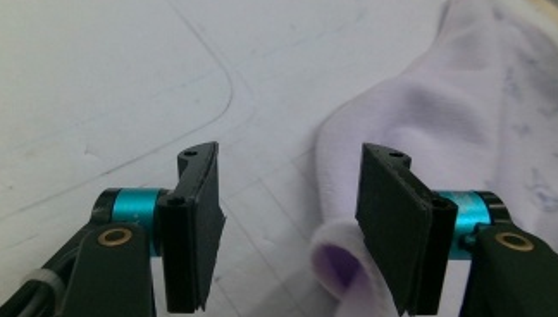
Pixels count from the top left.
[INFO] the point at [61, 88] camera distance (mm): 151
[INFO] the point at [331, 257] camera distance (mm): 108
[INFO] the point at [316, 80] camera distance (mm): 206
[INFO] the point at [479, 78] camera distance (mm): 237
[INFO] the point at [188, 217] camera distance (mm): 72
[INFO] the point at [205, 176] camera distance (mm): 84
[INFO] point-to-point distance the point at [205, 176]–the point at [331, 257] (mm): 46
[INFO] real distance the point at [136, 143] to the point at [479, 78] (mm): 206
